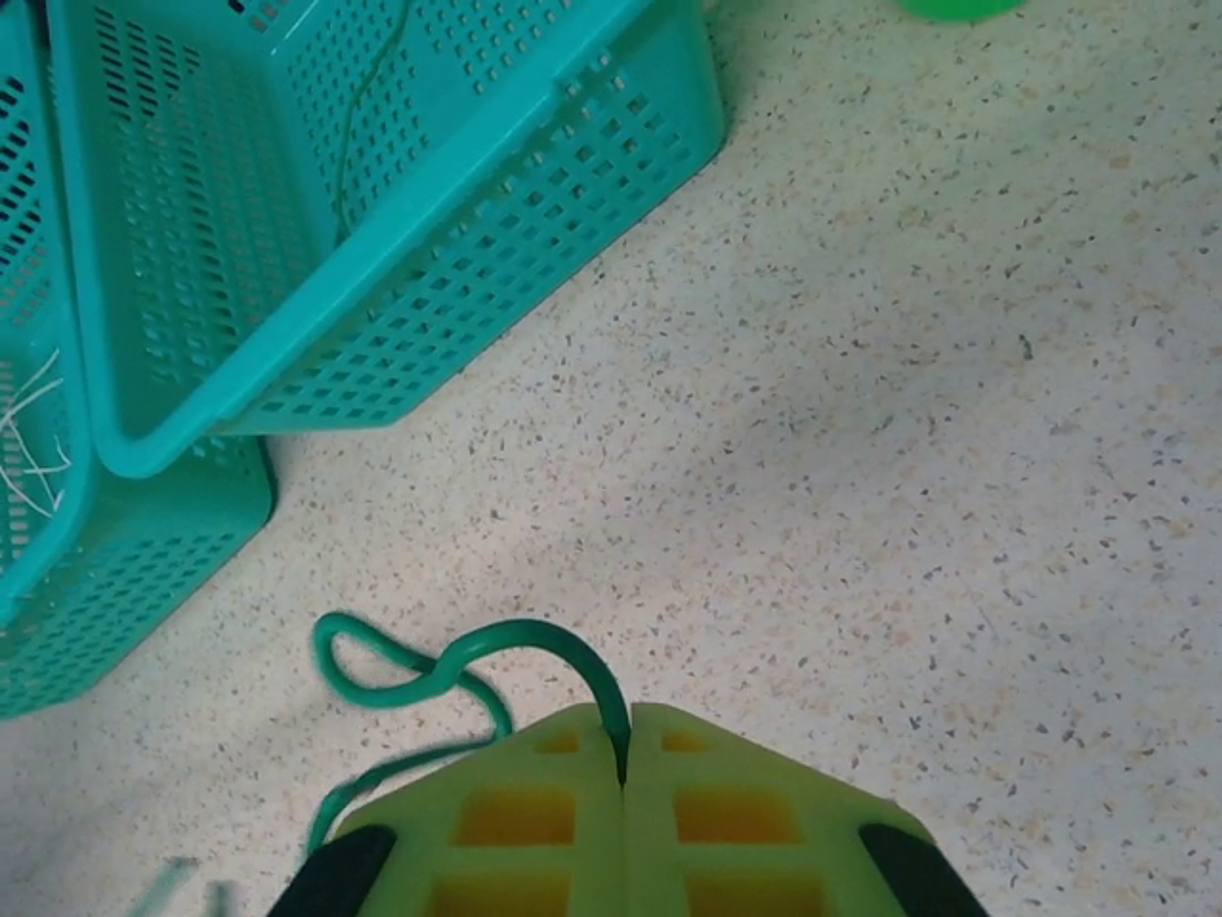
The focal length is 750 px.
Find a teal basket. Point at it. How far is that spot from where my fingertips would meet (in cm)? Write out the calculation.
Where the fingertips would meet: at (624, 744), depth ≈ 9.3 cm
Teal basket: at (329, 191), depth ≈ 38.7 cm
Ahead = object depth - fingertip depth = 38.7 - 9.3 = 29.4 cm
Right of the fingertips ≈ -15.0 cm
Down from the fingertips ≈ -17.7 cm
Distance = √(ahead² + right² + down²) = √(29.4² + (-15.0)² + (-17.7)²) = 37.5 cm
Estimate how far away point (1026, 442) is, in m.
0.204
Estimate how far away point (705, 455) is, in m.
0.253
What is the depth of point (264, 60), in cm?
43.5
